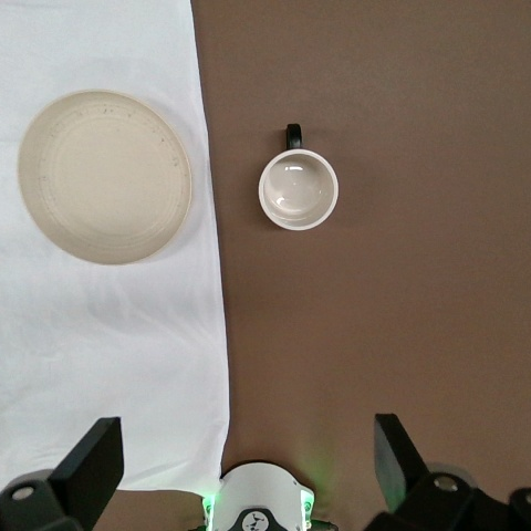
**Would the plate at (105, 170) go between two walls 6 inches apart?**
No

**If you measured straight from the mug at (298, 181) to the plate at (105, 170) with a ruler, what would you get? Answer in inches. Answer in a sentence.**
Taking depth into account, the mug at (298, 181) and the plate at (105, 170) are 10.2 inches apart.

